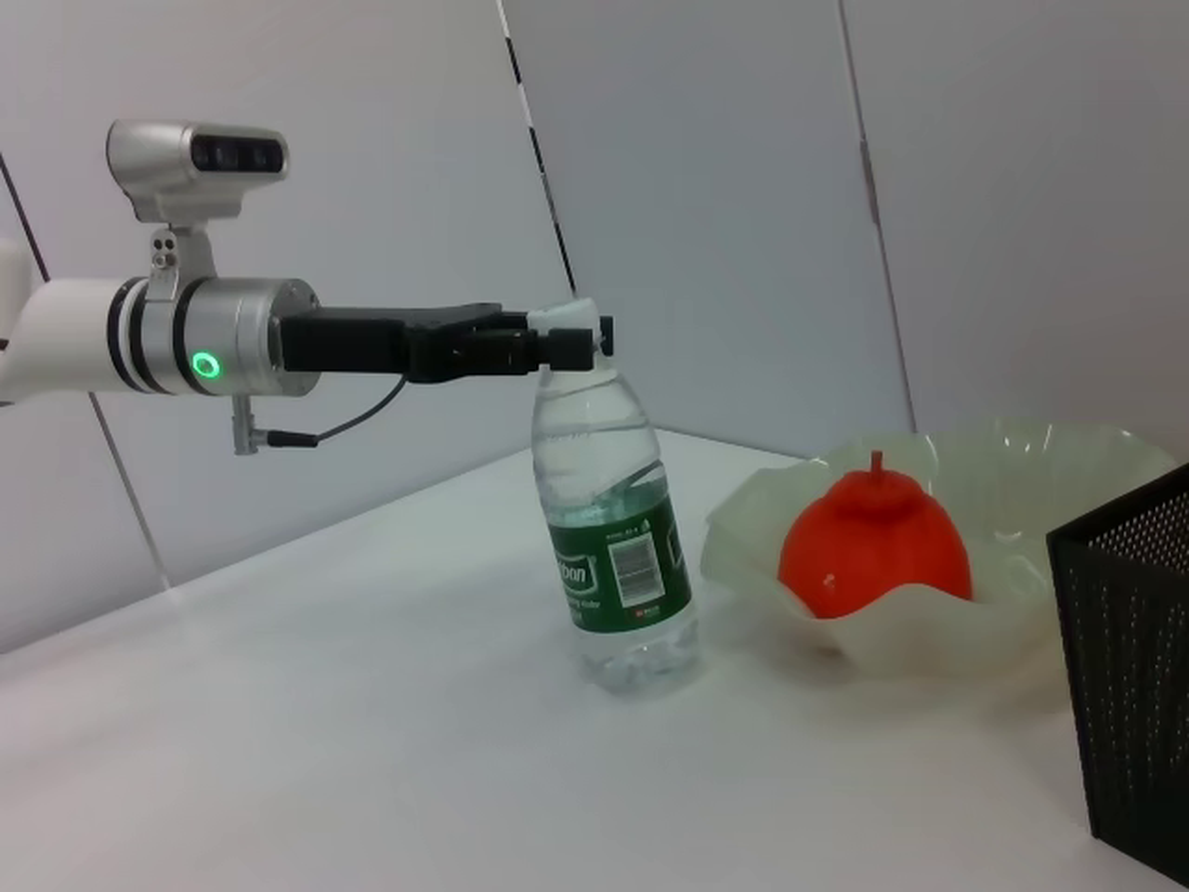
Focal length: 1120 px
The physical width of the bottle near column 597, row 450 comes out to 6 cm.
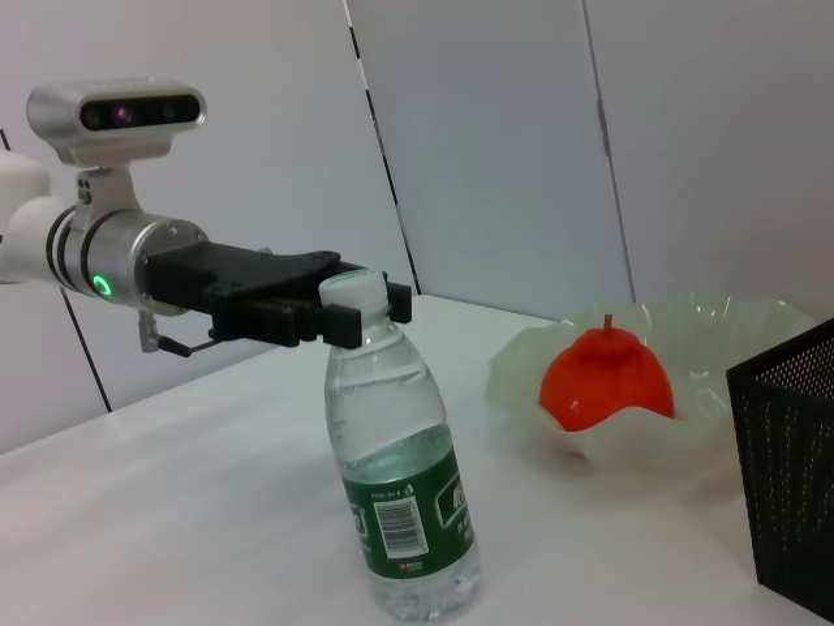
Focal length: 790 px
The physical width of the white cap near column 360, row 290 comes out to 2 cm.
